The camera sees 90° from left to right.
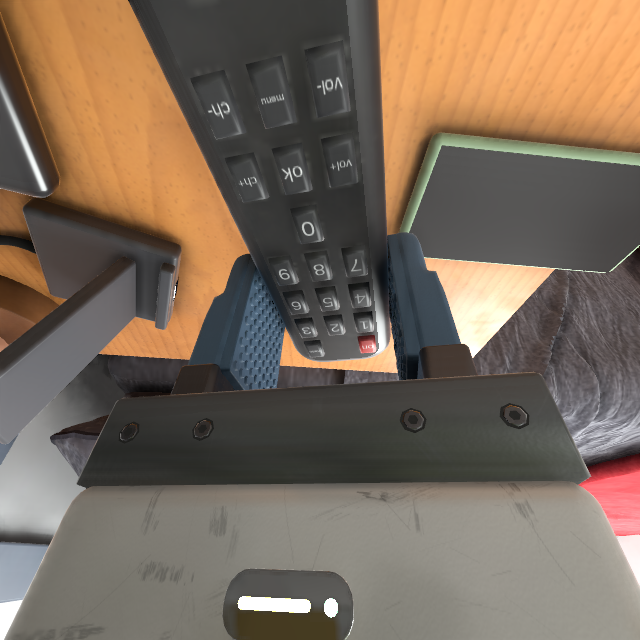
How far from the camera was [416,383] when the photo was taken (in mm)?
65

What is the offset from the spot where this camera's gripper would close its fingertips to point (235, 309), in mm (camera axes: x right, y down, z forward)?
(-31, 12, -29)

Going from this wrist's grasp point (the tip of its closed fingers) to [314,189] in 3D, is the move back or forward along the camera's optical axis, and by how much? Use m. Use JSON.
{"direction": "back", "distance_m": 0.046}

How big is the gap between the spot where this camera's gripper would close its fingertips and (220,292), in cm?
13.3

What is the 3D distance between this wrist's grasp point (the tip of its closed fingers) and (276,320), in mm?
27

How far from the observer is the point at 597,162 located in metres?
0.146

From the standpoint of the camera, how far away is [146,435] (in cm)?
6.9

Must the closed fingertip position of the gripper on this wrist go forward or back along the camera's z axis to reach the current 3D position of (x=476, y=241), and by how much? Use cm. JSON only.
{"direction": "forward", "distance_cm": 5.3}

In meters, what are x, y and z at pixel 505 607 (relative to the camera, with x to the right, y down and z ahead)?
(0.024, 0.037, 0.042)

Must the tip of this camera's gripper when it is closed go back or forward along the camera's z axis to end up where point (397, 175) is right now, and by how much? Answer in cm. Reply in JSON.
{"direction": "forward", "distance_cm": 3.2}

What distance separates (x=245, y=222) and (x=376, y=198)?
0.038 meters

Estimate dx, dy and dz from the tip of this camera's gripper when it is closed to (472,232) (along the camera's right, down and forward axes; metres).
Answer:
(0.081, -0.033, 0.048)

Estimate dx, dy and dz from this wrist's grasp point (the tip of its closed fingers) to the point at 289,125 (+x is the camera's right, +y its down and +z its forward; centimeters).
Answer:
(-1.1, -2.8, -5.8)

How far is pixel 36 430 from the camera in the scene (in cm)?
43.4

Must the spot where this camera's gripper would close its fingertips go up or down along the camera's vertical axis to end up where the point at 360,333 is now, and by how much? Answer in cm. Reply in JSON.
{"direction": "down", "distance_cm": 2.2}

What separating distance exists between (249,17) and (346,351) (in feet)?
0.384

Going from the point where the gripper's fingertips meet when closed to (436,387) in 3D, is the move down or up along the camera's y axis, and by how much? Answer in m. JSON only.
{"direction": "down", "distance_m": 0.029}

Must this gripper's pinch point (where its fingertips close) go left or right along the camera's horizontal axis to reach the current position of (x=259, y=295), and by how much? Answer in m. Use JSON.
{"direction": "left", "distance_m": 0.026}

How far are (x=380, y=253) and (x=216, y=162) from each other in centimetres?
5.4

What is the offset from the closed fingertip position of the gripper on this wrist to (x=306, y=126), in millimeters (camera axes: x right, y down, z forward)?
(-7, -28, -58)
